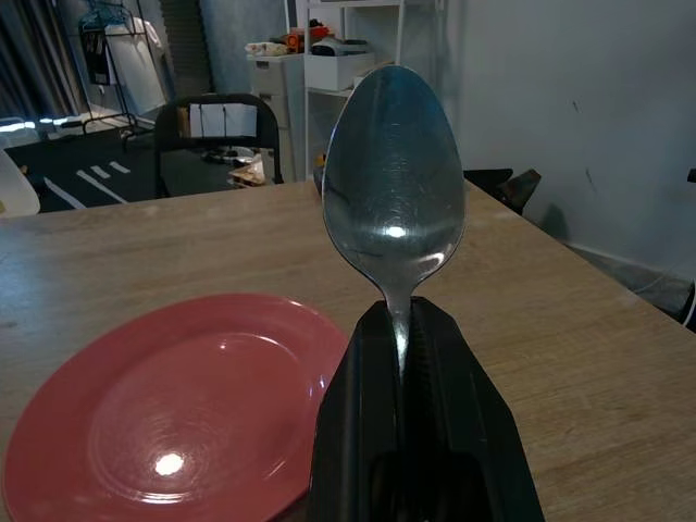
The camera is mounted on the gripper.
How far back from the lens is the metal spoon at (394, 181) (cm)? 12.4 cm.
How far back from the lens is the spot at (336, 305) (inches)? 15.3 in.
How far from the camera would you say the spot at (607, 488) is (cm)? 23.4 cm.
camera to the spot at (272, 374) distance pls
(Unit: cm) 31.2 cm.
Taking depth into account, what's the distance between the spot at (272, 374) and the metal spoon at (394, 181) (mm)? 227 mm.
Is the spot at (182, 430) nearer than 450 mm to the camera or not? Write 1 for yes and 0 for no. 1
